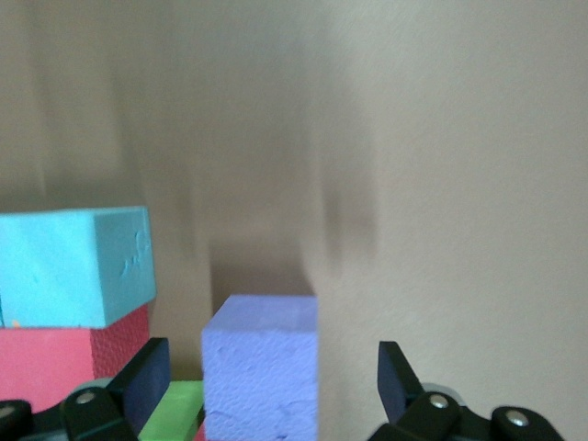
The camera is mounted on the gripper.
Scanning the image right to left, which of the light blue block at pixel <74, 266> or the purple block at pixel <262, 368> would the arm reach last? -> The light blue block.
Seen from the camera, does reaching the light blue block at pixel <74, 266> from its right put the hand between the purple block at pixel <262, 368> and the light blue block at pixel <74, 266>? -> Yes.
